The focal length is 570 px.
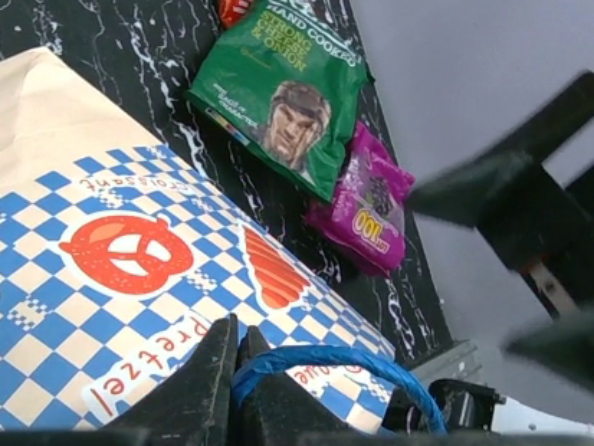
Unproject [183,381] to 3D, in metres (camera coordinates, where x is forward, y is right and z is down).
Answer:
(0.095, -0.020, 0.028)

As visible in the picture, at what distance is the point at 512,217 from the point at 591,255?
4.5cm

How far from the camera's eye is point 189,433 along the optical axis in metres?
0.072

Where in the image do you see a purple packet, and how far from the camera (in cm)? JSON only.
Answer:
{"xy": [368, 199], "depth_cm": 67.2}

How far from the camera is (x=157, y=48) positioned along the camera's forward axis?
0.588m

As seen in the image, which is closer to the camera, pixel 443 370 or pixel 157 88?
pixel 157 88

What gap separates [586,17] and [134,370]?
0.771 metres

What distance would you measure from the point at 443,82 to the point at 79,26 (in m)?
0.555

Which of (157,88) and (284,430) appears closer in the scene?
(284,430)

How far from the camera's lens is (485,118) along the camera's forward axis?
0.846 metres

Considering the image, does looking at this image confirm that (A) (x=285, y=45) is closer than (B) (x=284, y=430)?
No

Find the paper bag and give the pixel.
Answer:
(10, 199)

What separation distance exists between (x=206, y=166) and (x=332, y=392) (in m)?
0.418

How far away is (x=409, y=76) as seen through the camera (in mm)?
916

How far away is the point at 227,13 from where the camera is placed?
0.666 meters

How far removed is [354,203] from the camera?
0.656 m

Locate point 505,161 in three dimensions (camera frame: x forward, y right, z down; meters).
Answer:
(0.297, 0.105, -0.030)

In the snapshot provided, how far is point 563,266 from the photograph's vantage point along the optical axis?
12.53 inches

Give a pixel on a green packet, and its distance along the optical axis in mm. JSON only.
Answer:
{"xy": [284, 89], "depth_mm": 634}

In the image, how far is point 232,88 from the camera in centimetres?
59.7
